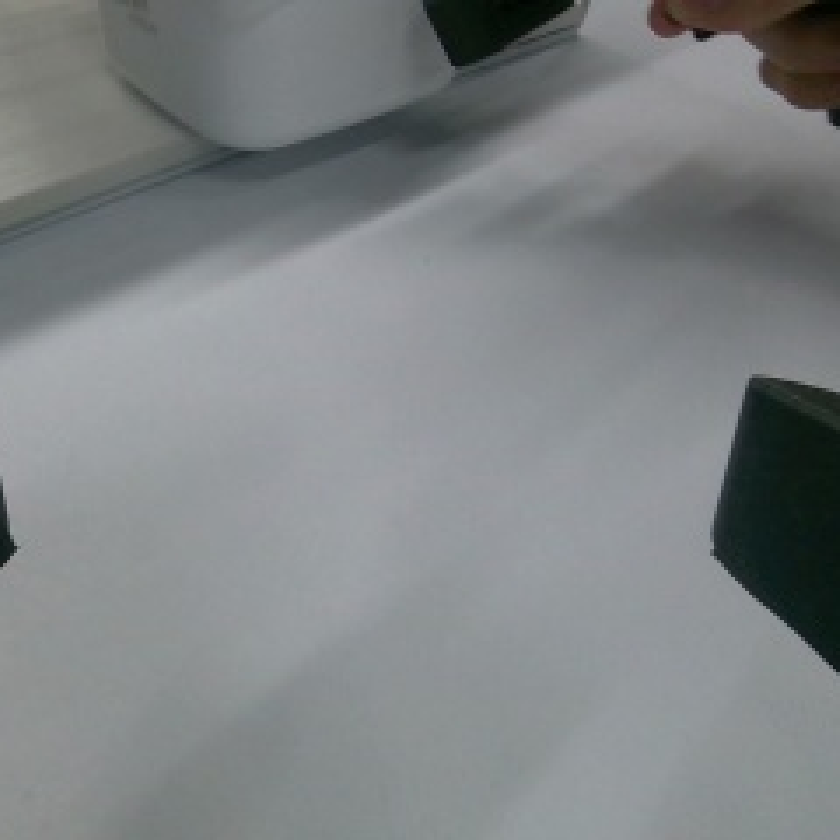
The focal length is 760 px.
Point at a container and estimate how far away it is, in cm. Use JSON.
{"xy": [267, 68], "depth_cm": 24.3}
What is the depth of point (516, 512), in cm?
18.8
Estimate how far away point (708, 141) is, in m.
0.322
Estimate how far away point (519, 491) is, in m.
0.192
